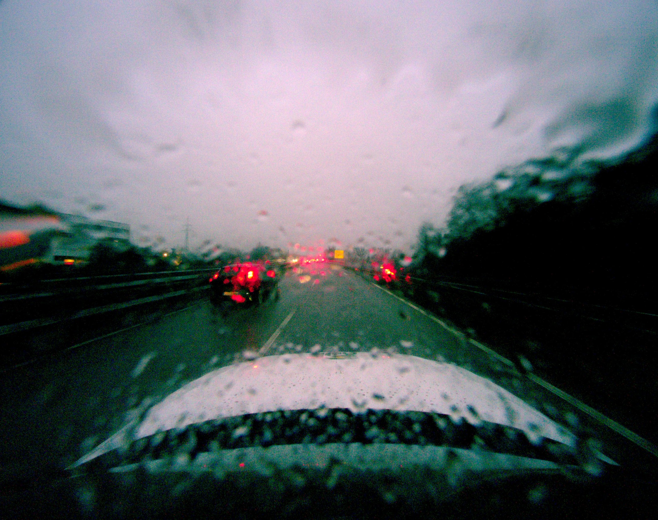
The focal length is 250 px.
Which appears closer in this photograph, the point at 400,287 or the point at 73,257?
the point at 400,287

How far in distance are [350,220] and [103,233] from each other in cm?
8032

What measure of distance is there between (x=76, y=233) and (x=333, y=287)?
7754 centimetres

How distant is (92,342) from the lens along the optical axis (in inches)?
185

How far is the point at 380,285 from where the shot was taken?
1335 centimetres

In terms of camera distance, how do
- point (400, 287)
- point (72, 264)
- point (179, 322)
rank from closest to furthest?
point (179, 322), point (400, 287), point (72, 264)

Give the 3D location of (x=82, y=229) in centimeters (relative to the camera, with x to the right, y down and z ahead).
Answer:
(-7590, -866, 7449)

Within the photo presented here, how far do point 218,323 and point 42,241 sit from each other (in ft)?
326

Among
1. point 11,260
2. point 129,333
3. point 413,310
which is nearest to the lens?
point 129,333

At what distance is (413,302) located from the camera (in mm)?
8309

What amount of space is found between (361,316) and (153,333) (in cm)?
485

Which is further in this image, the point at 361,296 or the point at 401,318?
the point at 361,296

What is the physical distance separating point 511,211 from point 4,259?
53.0m

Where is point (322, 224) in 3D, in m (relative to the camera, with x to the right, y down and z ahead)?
(-3.19, -9.47, 68.98)

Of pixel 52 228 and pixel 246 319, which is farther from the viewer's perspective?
pixel 52 228

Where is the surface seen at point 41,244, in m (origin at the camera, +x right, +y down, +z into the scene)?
(-81.08, -3.78, 68.36)

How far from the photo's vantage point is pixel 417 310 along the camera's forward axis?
24.1ft

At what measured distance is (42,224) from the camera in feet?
224

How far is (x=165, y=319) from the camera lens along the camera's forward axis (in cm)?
652

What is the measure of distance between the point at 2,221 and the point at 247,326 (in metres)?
98.7

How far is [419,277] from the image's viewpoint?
1039cm

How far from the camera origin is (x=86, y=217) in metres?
75.2

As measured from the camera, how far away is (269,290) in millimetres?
9985
